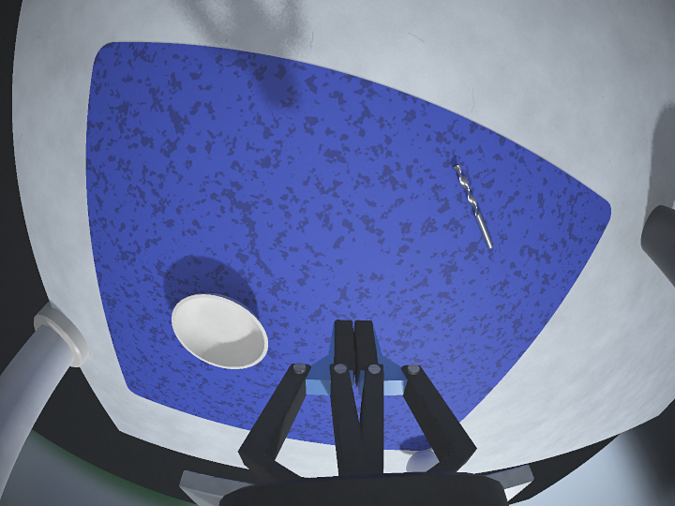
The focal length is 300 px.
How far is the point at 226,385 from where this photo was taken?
29.6 centimetres

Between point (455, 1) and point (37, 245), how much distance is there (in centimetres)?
42.7

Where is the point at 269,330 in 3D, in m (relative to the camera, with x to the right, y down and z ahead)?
(-0.059, 0.067, 0.253)

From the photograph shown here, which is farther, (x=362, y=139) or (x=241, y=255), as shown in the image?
(x=241, y=255)

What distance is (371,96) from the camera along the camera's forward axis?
0.165 meters

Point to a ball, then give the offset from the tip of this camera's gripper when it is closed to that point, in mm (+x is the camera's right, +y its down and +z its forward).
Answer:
(422, 461), offset (112, 258, 209)

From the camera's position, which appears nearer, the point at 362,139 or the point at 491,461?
the point at 362,139

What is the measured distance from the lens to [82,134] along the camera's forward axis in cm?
16.5

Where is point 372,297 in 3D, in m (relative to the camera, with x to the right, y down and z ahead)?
(0.028, 0.035, 0.235)

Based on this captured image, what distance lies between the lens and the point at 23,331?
122.7 centimetres

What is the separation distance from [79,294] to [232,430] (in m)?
0.263

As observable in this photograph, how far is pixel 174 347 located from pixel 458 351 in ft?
0.930

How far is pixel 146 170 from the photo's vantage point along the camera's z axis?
183 mm

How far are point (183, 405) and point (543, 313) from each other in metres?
0.432

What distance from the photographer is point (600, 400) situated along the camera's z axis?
1.219ft

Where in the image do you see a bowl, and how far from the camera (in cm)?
[219, 331], 24.9 cm

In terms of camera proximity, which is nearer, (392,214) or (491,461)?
(392,214)

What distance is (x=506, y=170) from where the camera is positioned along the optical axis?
7.25 inches

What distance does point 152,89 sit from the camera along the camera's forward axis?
0.156 meters
